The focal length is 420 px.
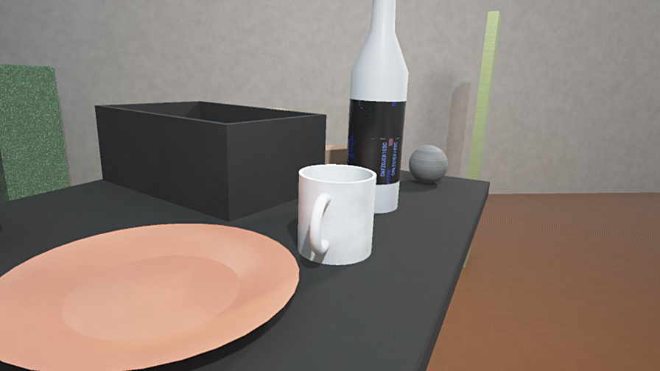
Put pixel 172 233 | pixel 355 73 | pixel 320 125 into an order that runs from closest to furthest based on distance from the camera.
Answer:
1. pixel 172 233
2. pixel 355 73
3. pixel 320 125

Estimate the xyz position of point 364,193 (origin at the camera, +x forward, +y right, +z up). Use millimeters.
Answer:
(404, 34, -8)

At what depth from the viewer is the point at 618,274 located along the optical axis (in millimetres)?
2227

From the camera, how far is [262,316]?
291mm

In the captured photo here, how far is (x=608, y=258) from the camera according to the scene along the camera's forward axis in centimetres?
242.8

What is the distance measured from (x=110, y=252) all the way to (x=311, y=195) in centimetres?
19.9

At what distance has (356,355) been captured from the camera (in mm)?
282

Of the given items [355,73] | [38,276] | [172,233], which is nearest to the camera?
[38,276]

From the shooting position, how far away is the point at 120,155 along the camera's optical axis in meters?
0.633

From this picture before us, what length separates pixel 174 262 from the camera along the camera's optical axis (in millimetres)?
396

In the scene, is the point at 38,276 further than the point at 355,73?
No

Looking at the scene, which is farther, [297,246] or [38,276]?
[297,246]

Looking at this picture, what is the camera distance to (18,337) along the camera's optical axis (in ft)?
0.870

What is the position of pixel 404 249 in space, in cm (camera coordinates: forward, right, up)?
(45.4, 8.0, -7.0)

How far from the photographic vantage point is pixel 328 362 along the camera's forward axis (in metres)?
0.274

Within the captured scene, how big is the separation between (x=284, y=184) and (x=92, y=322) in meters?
0.325

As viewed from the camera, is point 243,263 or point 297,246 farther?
point 297,246

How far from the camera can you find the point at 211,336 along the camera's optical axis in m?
0.274

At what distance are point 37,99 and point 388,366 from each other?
104.94 inches

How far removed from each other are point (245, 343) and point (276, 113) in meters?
0.462

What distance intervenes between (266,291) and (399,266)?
0.145m

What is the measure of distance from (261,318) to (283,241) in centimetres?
17.9

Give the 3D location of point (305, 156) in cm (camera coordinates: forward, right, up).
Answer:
(61.9, -3.7, 4.3)
